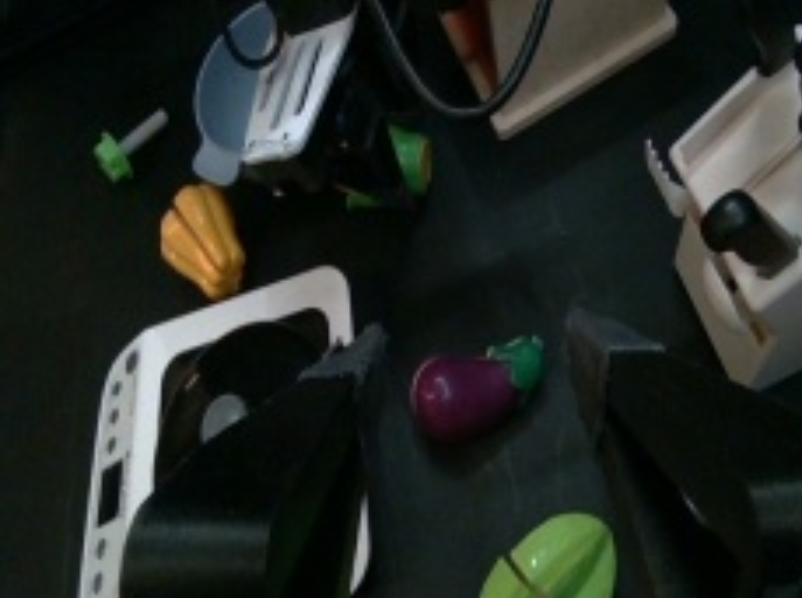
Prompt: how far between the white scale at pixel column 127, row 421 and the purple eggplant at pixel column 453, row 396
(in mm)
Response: 205 millimeters

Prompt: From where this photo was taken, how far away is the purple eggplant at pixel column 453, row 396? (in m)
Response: 0.304 meters

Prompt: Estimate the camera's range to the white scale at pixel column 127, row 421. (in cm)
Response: 33.7 centimeters

